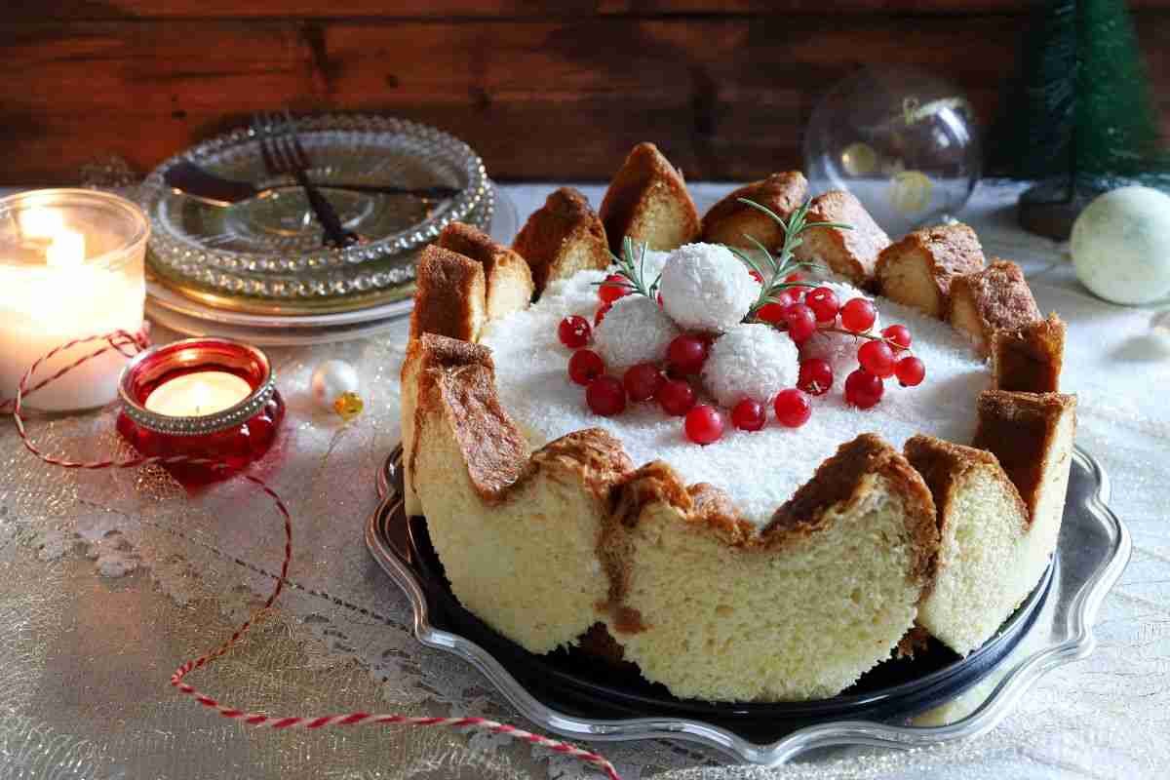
(1) In this picture, how far from the camera is the silver rimmed plate seen at (x=811, y=724)? Tell me briefly.
Solution: About 68.7 cm from the camera.
(2) How do the surface at (x=872, y=259) and the golden cake crust seen at (x=702, y=505) compare, which is closer to the camera? Tell me briefly.
Solution: The nearer one is the golden cake crust seen at (x=702, y=505).
(3) When you look at this picture and think about how far things are from the camera, which would you say is nearer, the clear glass plate seen at (x=288, y=220) or the silver serving platter seen at (x=969, y=717)? Tell me briefly.
Solution: The silver serving platter, by the look of it.
(4) Determine the distance from the clear glass bauble seen at (x=895, y=146) to the golden cake crust seen at (x=702, y=505). Tell me briefly.
Solution: Approximately 41.5 cm.
(5) Compared with the red glass votive holder, is the clear glass bauble farther from the camera?
Solution: Yes
(6) Which has the larger distance to the camera, the surface at (x=627, y=583) or the surface at (x=871, y=149)? Tell me briefly.
Solution: It would be the surface at (x=871, y=149).
(7) From this vantage point, how far off is the surface at (x=560, y=240)? Tell me briefly.
Solution: Roughly 84.6 cm.
(8) how far is it the silver rimmed plate seen at (x=811, y=724) to the red glass votive holder seen at (x=203, y=429)
Tell me briefly.
Solution: The distance is about 31.3 cm.
